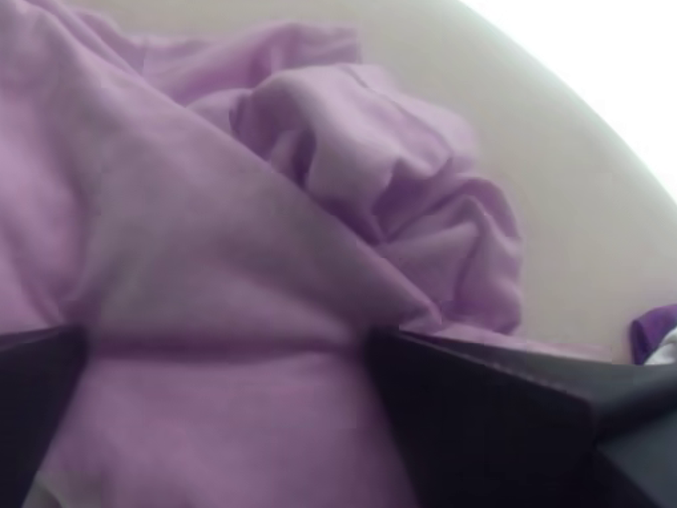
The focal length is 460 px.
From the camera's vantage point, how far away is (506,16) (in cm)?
25.7

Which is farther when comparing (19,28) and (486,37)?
(486,37)

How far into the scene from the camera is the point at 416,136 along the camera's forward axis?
0.390 ft

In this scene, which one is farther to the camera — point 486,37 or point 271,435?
point 486,37

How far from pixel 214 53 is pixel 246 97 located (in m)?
0.049

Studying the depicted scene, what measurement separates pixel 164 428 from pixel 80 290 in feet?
0.126

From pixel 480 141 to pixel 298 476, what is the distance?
16.2cm

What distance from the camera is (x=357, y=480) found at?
9.2cm

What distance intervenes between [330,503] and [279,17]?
187 millimetres

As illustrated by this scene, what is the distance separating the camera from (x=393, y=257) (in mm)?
111

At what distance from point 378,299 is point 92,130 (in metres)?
0.084

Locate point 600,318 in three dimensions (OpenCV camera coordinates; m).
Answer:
(0.127, 0.032, 0.191)

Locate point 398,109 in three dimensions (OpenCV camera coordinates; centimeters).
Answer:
(1.8, -3.9, 12.2)

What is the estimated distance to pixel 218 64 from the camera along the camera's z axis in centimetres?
15.2

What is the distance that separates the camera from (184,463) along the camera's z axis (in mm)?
83

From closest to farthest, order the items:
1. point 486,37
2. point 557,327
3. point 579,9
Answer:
1. point 557,327
2. point 486,37
3. point 579,9

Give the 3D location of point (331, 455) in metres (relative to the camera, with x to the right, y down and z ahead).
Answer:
(0.000, 0.044, 0.093)

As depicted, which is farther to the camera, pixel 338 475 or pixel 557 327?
pixel 557 327

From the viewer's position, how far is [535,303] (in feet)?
0.583

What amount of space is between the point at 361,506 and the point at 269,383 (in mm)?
35

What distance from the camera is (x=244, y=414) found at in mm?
93

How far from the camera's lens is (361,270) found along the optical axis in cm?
10.8

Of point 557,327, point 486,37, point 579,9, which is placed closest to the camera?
point 557,327
